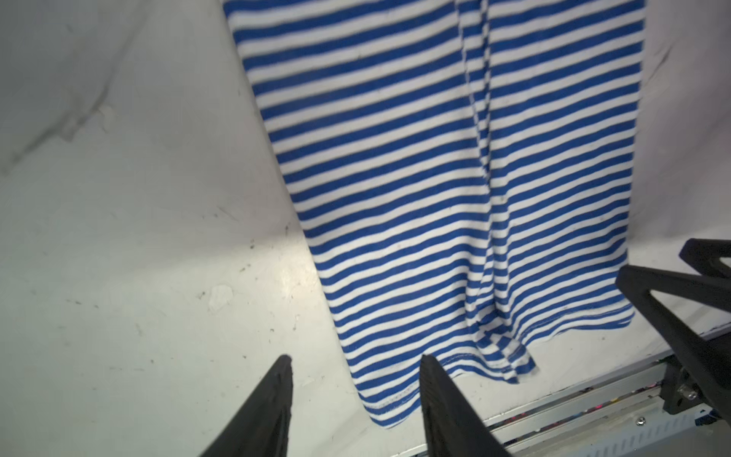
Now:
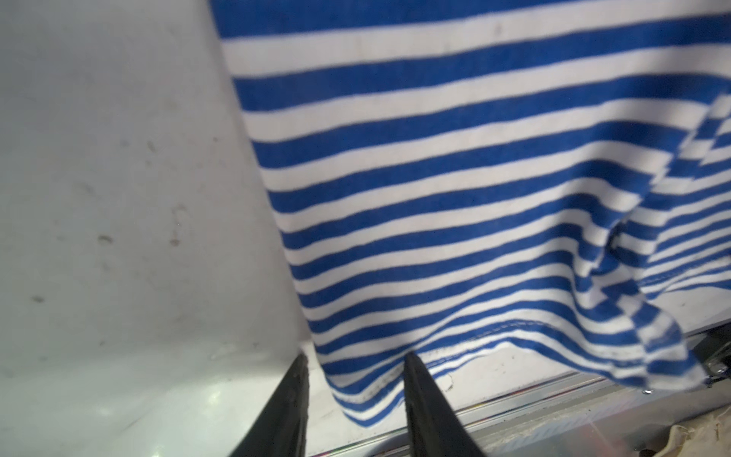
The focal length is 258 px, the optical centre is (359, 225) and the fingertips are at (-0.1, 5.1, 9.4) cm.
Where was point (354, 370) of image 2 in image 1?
[373, 386]
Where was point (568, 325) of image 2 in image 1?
[479, 353]
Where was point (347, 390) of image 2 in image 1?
[370, 399]
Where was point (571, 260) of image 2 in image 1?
[465, 318]
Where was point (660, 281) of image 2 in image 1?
[543, 325]
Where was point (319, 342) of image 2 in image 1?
[353, 370]
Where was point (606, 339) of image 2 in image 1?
[490, 357]
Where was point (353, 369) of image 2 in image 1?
[372, 386]
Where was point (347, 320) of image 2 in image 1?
[366, 358]
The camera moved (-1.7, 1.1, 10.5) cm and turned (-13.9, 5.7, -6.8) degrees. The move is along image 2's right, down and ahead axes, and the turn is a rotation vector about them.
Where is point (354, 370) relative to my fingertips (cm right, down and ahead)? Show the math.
In image 1: (373, 386)
Lens distortion: small, but non-square pixels can throw off triangulation
Estimated depth ≈ 8.6 cm
Right of the camera ≈ -0.2 cm
Down from the camera ≈ 4.5 cm
From the fingertips = (right, down, depth) - fingertips = (-0.2, 4.5, 8.6) - (-0.1, 5.1, 9.4) = (-0.1, -0.6, -0.8) cm
Would the fingertips close on that exact spot? yes
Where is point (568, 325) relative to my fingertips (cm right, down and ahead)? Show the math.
In image 1: (479, 353)
Lens distortion: small
Corrected for the turn = (479, 353) rotated by (13.9, -5.7, 6.8) degrees = (430, 289)
Shift in x = 430 - 568 = -138 px
Pixels from centre = 430 - 359 = 71 px
Depth = (focal length × move right - pixels from centre × move ahead) / shift = (258 × (-1.7) - 71 × 10.5) / (-138) = (-438.6 - 745.5) / (-138) = -1184.1 / (-138) = 8.6 cm
Right of the camera ≈ 7.0 cm
Down from the camera ≈ 3.1 cm
From the fingertips = (right, down, depth) - fingertips = (7.0, 3.1, 8.6) - (-0.1, 5.1, 9.4) = (7.1, -2.0, -0.8) cm
Would the fingertips close on that exact spot? no
